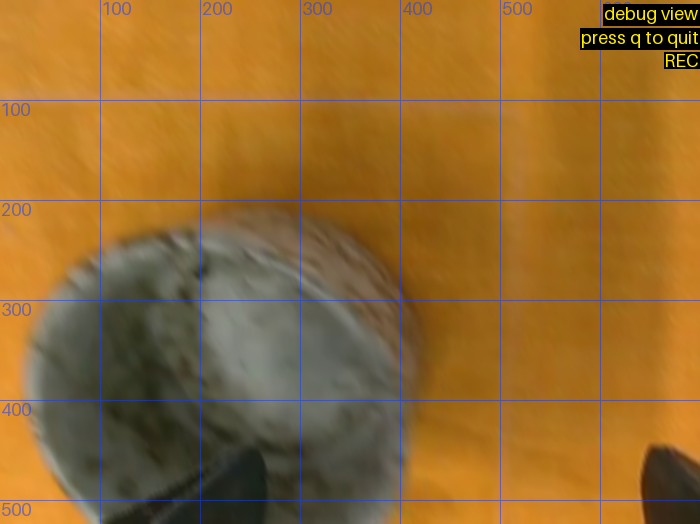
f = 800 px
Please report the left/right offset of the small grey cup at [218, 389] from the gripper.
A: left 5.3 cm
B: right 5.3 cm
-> A
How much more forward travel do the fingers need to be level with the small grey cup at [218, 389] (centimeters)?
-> 2.8 cm
